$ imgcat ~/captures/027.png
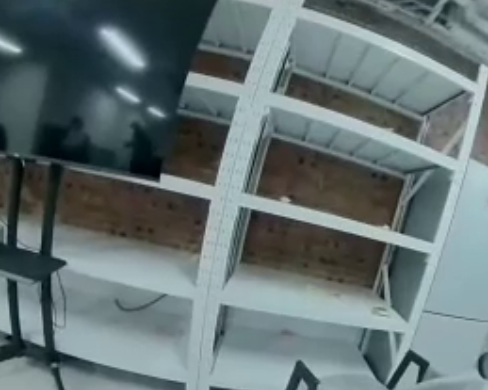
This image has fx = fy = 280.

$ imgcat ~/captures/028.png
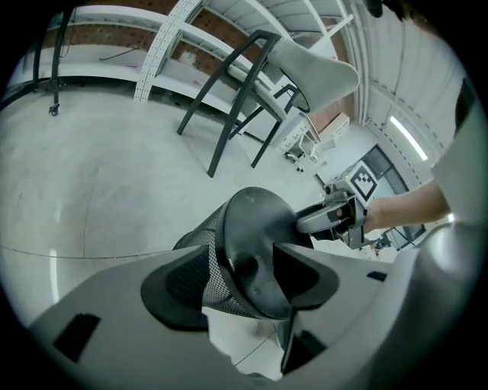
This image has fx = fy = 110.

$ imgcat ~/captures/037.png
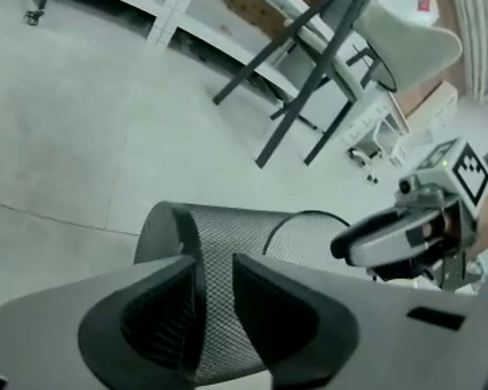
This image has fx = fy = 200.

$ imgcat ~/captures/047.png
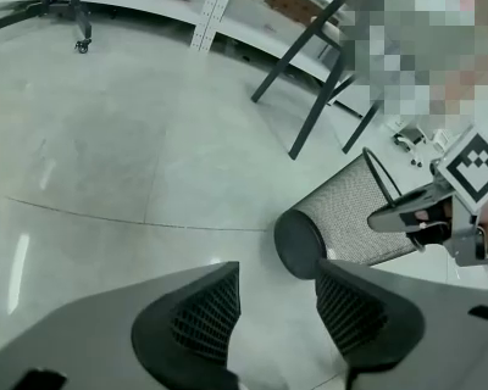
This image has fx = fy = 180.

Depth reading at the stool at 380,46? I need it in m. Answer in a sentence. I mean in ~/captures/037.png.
It's 0.4 m away.
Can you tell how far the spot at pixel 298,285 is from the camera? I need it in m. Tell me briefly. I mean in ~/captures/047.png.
Somewhere near 0.4 m.
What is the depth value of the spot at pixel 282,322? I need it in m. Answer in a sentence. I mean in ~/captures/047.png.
It's 0.4 m away.
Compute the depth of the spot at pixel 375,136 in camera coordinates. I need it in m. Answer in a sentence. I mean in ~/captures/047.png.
It's roughly 1.3 m from the lens.
